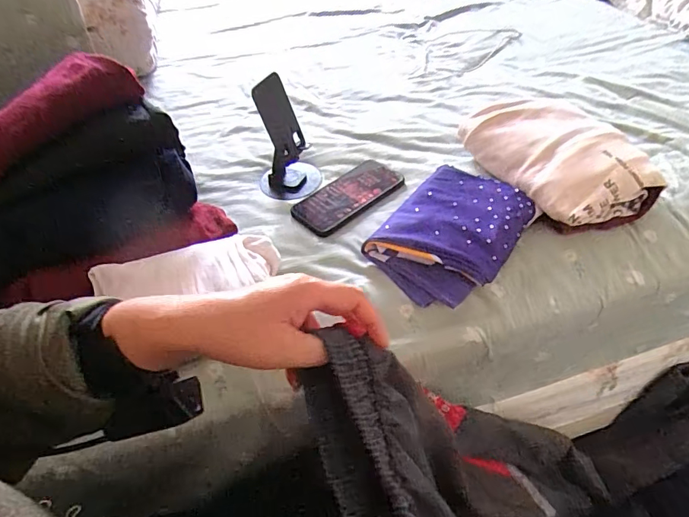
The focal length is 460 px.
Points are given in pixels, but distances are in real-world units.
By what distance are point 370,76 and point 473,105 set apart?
0.252m

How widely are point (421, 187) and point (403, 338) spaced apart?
0.761 feet

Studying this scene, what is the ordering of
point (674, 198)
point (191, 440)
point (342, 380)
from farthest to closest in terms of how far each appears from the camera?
1. point (674, 198)
2. point (191, 440)
3. point (342, 380)

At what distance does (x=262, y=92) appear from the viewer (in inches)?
23.72

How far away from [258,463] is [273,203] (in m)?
0.354

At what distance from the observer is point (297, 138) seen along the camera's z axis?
26.45 inches

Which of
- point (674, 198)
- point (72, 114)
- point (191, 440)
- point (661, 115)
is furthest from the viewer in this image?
point (661, 115)

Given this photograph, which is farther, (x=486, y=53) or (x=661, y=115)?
(x=486, y=53)

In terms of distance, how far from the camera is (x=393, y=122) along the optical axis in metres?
0.811

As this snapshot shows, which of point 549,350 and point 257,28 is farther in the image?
point 257,28

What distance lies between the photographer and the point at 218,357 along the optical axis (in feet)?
0.982

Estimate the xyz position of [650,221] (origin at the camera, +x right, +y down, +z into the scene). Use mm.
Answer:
(394, -48, 599)

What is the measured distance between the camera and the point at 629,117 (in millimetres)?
777

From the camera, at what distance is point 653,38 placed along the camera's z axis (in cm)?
101.5

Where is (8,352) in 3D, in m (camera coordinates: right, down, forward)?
(-0.219, 0.061, 0.298)

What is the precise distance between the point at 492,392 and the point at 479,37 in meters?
0.879

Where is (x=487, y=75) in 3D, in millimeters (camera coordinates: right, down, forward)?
(295, -379, 955)

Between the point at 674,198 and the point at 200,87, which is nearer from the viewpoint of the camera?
the point at 674,198

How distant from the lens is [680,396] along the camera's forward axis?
28.67 inches

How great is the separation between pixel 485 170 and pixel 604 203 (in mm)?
175

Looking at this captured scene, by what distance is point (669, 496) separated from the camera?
65.0 centimetres

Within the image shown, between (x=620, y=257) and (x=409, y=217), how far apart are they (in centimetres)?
25.9

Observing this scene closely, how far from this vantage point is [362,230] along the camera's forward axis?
24.50 inches
